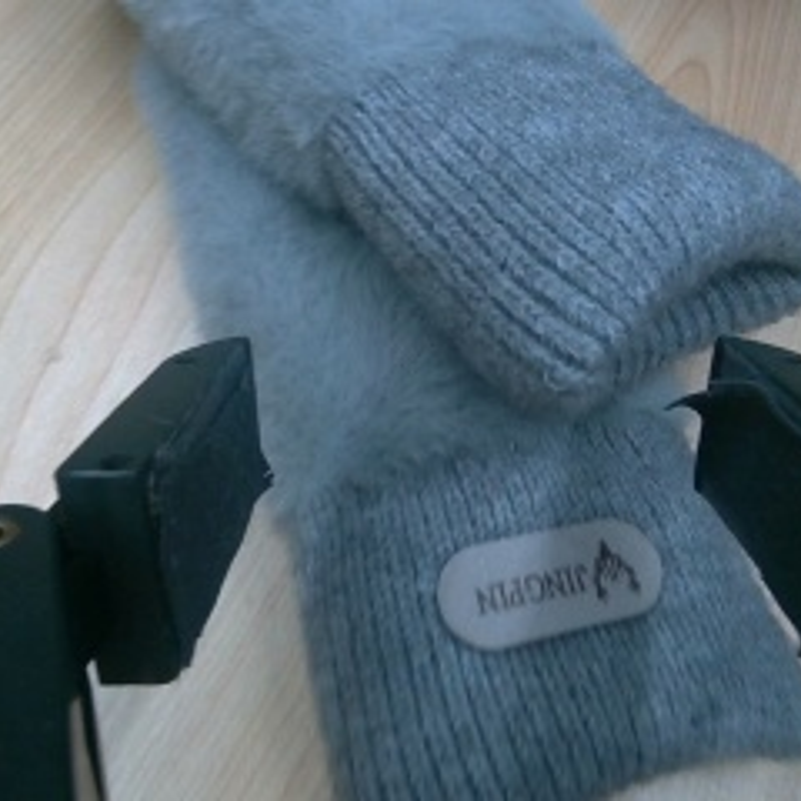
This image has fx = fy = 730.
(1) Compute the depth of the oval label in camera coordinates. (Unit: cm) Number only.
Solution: 13.2
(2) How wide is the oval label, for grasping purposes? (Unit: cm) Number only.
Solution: 1.8
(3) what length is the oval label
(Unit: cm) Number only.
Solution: 4.3
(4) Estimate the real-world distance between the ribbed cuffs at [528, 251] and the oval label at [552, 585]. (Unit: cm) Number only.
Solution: 6.1
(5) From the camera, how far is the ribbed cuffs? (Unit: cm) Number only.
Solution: 13.0
